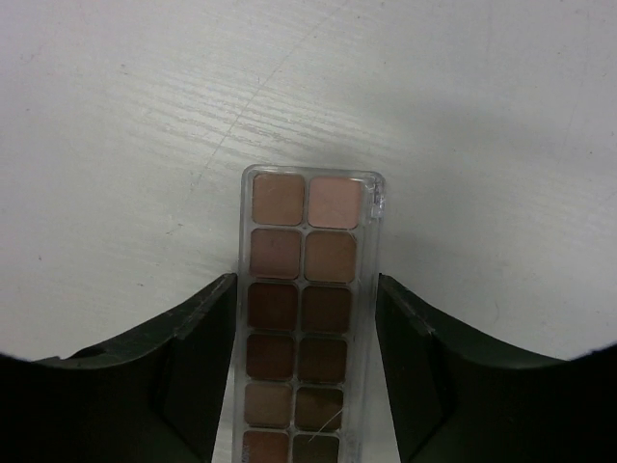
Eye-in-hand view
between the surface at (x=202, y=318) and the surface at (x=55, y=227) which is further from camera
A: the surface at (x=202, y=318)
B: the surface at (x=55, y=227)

B

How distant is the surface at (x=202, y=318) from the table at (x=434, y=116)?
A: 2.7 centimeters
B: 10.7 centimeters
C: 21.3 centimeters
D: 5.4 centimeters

B

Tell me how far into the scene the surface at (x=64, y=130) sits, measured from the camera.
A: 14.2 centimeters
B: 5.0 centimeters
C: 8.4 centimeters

A

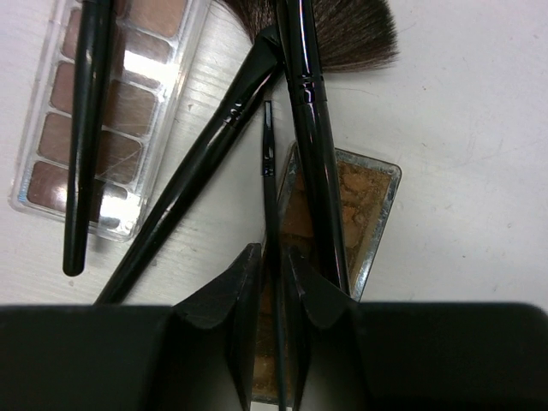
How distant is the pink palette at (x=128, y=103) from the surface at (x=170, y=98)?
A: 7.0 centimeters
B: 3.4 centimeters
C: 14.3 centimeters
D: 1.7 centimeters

D

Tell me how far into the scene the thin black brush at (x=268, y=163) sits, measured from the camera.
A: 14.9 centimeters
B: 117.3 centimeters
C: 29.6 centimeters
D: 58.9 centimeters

A

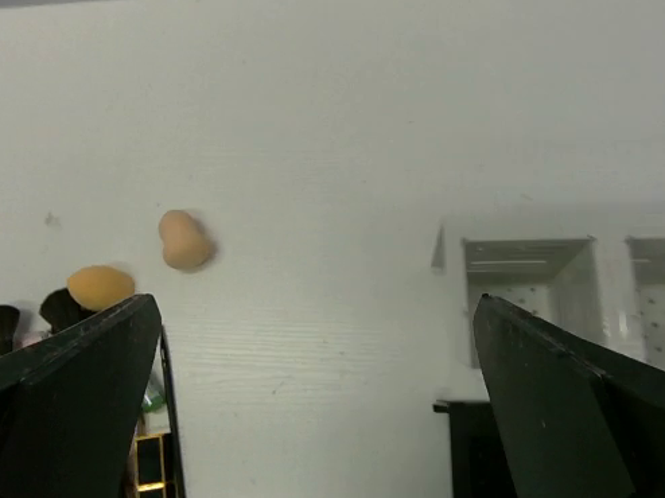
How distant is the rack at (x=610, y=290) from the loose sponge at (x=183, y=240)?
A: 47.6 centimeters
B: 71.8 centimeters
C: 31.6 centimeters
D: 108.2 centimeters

C

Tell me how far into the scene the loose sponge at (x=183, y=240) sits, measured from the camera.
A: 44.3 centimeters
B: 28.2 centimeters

A

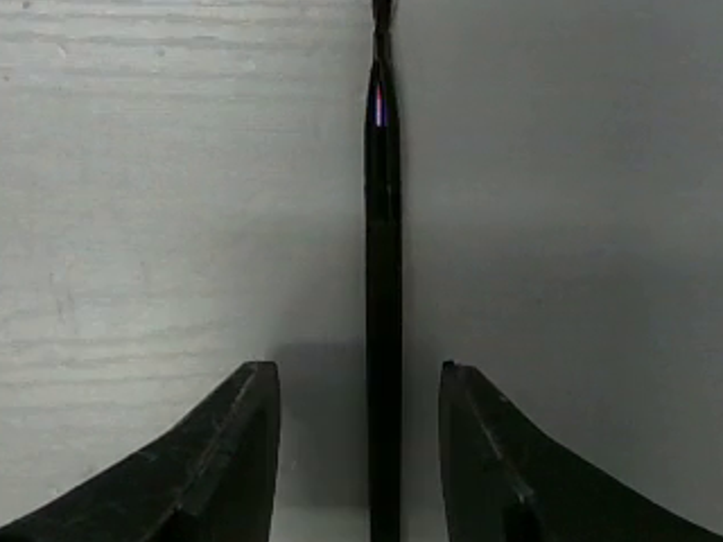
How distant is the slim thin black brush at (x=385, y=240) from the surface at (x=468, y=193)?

1.6 centimeters

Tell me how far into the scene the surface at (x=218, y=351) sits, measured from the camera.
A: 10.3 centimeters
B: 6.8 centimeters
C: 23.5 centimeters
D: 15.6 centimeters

D

